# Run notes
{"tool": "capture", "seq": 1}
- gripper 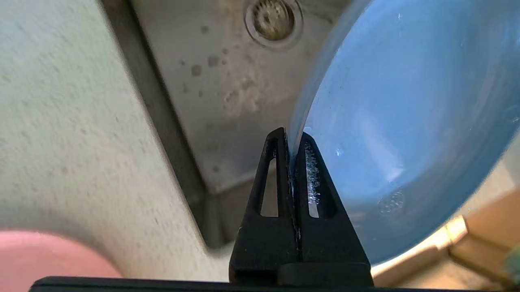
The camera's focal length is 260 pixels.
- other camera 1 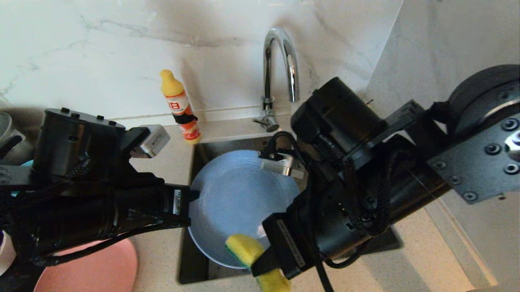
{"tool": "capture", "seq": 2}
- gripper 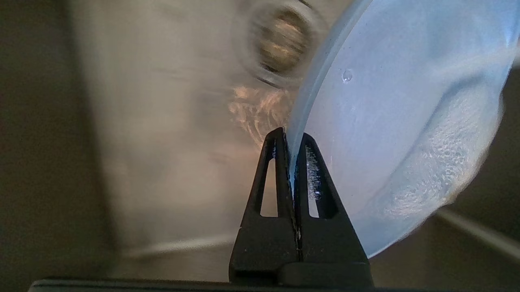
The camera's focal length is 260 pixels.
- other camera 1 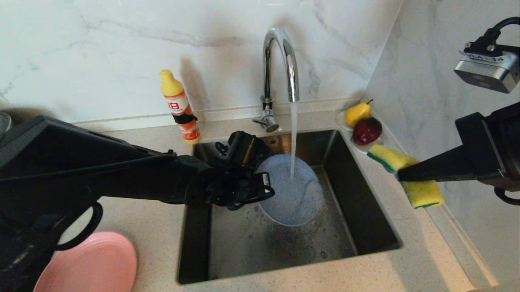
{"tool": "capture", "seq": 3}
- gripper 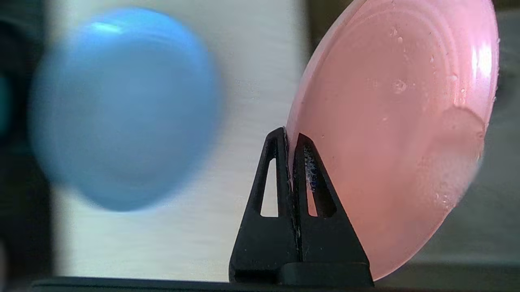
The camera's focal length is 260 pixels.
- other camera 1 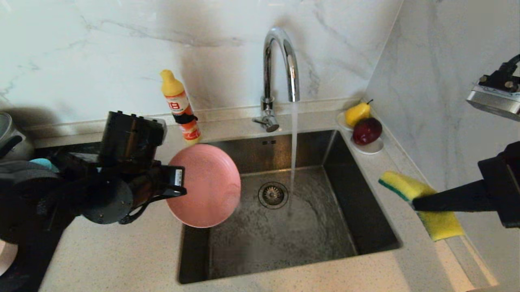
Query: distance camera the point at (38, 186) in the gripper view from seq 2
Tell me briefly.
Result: 0.223 metres from the camera.
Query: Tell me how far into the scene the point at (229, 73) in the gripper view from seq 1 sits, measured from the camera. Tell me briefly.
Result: Roughly 0.493 metres.
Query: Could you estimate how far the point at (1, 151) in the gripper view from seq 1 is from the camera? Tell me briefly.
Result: 0.229 metres.
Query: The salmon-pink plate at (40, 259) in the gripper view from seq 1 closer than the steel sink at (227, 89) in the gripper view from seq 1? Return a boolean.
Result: True
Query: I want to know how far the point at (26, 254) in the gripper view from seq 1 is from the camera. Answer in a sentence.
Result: I'd estimate 0.238 metres.
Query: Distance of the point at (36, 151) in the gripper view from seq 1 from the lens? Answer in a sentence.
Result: I'd estimate 0.236 metres.
